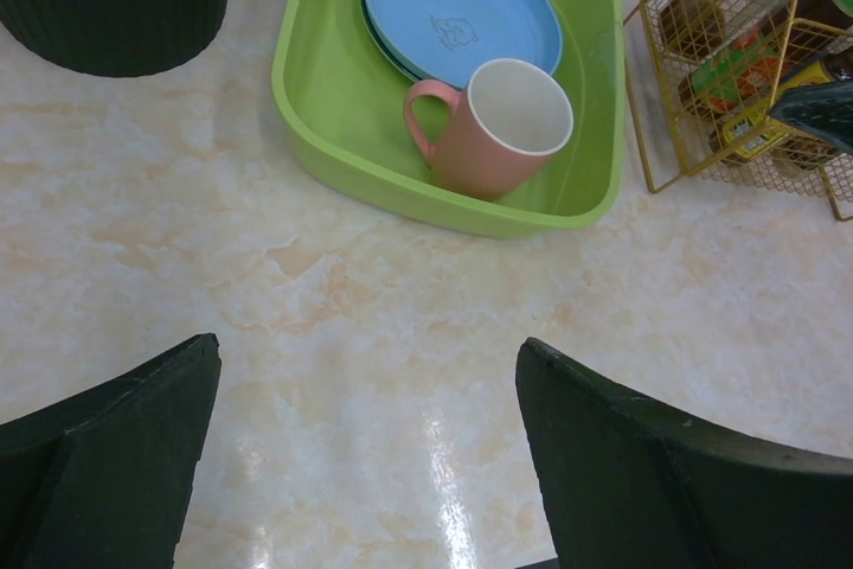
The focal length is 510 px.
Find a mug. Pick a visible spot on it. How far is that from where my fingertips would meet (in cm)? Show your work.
Where the fingertips would meet: pixel (362, 351), depth ≈ 14.9 cm
Mug: pixel (510, 127), depth ≈ 40.5 cm
Ahead = object depth - fingertip depth = 40.5 - 14.9 = 25.6 cm
Right of the fingertips ≈ 11.7 cm
Down from the fingertips ≈ -14.4 cm
Straight-line distance = √(ahead² + right² + down²) = √(25.6² + 11.7² + (-14.4)²) = 31.6 cm
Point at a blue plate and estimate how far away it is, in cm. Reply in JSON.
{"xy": [443, 36], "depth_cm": 48.6}
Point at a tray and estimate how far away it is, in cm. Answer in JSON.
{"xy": [338, 85], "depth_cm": 45.2}
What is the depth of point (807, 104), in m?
0.205
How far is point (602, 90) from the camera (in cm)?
44.5
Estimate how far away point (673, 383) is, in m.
0.440
